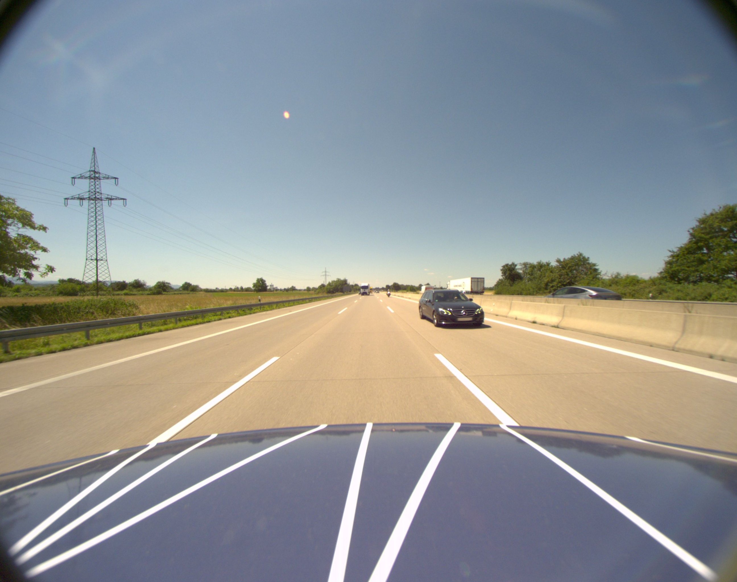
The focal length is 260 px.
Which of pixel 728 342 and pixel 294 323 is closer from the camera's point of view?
pixel 728 342

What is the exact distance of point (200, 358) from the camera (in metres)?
6.84

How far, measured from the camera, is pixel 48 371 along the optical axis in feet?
19.7

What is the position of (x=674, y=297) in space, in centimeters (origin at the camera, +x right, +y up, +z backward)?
(1273, -13, -1081)

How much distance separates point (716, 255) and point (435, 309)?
1403 inches

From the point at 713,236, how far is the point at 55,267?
60797 millimetres

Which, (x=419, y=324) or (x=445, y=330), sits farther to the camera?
(x=419, y=324)

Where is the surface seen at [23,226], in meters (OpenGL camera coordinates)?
(-19.76, 3.85, -14.76)

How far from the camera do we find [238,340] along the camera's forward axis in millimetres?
9223

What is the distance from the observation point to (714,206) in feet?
93.8

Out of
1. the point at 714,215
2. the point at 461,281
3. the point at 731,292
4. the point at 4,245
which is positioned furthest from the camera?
the point at 461,281

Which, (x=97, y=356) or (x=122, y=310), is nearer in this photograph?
(x=97, y=356)

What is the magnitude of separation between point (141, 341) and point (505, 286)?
6188cm

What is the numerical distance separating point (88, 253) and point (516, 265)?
99849 millimetres

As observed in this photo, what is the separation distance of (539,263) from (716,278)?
31830mm

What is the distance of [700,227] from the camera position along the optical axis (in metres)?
28.8

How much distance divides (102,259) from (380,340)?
268 ft

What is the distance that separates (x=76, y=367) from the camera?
20.7 ft

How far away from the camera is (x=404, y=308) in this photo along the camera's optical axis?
69.8 ft

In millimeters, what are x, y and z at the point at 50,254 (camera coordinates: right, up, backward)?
(-20364, 2531, -16479)

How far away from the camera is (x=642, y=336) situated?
21.1ft

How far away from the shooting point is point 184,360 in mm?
6698

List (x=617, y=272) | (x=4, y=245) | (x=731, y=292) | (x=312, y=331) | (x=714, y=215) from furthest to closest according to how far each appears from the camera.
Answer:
(x=617, y=272) > (x=714, y=215) > (x=731, y=292) > (x=4, y=245) > (x=312, y=331)
